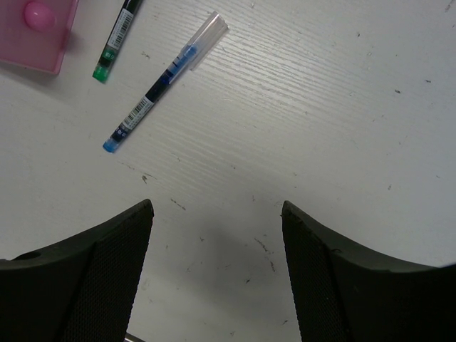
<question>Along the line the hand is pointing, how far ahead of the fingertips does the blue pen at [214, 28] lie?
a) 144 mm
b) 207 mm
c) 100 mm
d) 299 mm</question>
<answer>a</answer>
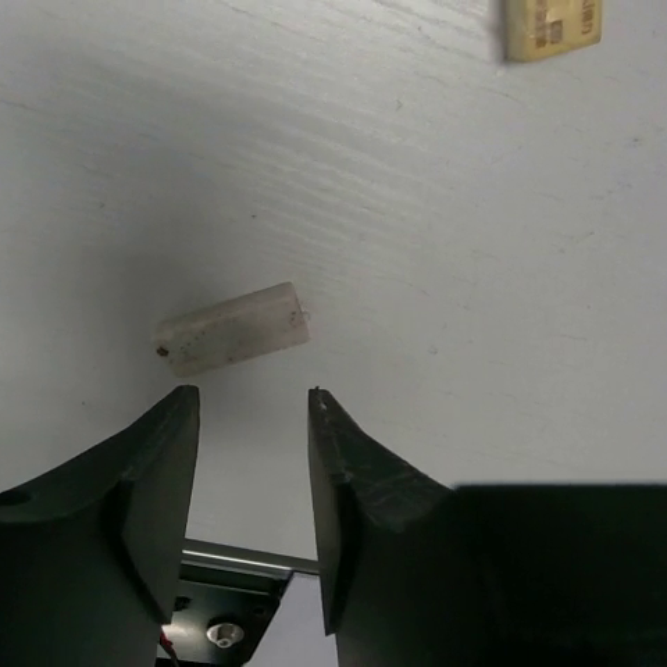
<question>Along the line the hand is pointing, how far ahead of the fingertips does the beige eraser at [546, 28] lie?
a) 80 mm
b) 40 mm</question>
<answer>a</answer>
